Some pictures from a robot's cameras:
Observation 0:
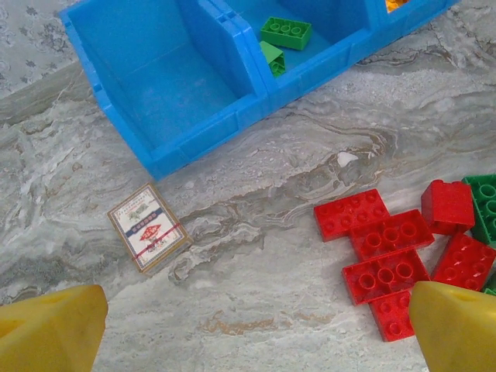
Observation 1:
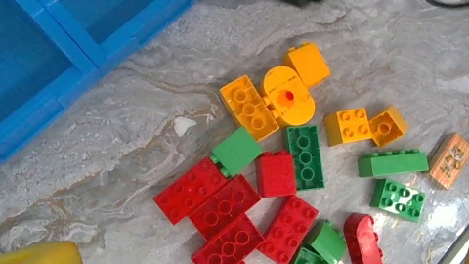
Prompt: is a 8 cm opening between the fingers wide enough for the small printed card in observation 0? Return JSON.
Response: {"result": true}

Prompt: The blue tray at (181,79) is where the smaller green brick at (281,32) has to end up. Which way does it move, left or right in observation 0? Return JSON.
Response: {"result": "left"}

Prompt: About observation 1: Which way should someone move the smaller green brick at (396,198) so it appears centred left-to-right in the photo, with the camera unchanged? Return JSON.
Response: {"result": "left"}

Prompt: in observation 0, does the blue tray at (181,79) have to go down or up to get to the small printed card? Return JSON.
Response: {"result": "down"}

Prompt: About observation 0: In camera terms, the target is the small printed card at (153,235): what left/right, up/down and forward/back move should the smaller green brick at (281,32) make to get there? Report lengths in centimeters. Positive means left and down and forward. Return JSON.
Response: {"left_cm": 14, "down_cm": 26, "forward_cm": -11}

